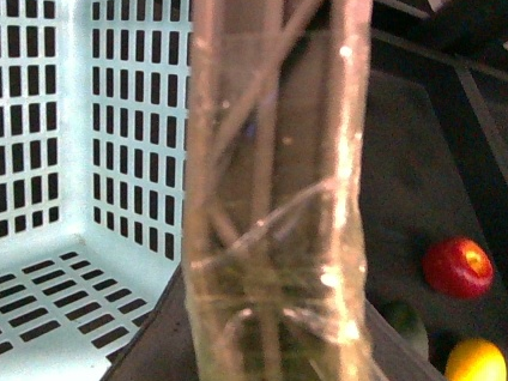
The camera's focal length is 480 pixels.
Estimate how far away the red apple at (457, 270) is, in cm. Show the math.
Real size ≈ 8.2 cm
Edge pixels: (457, 237), (457, 297)
Apparent size = 297 - 237 = 60 px
Depth = focal length · real size / apparent size = 480 · 8.2 / 60 = 65.6 cm
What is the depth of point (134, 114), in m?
0.335
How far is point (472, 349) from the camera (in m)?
0.624
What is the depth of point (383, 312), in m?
0.596
